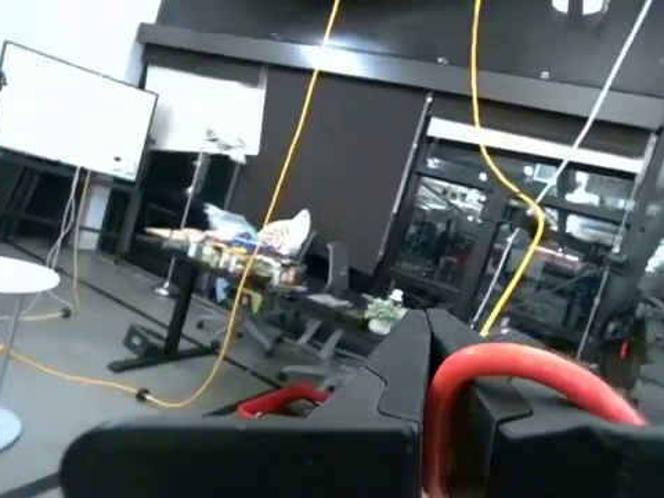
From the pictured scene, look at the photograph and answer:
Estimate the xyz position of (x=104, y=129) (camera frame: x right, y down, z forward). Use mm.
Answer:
(-2095, -1108, 4337)

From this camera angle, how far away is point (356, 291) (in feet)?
11.722

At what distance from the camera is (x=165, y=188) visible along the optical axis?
4.641m

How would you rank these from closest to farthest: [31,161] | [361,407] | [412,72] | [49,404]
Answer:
[361,407], [49,404], [412,72], [31,161]

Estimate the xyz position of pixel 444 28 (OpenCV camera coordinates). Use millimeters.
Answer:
(892, -1741, 3465)

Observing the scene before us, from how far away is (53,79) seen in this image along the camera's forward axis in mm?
3976

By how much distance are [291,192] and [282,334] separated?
3.886 ft

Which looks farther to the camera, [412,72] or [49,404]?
[412,72]

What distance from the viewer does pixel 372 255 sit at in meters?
3.532

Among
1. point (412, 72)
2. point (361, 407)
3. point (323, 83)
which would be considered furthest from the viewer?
point (323, 83)

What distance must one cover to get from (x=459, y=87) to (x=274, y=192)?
1759 mm

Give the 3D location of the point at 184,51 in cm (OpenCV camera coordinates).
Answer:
(-144.6, -195.1, 457.0)

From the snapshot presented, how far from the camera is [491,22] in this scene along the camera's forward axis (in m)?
3.309

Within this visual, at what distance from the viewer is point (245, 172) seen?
413.6 cm

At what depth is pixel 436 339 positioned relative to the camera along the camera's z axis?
0.276 ft

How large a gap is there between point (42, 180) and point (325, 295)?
11.258 feet

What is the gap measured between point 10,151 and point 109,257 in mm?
1414

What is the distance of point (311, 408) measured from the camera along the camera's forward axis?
8.271ft

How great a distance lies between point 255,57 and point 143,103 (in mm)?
1244

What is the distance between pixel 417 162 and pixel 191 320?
7.291 ft

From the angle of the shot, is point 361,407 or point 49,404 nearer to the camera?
point 361,407

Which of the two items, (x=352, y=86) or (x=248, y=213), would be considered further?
(x=248, y=213)

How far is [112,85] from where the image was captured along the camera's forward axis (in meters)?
4.296
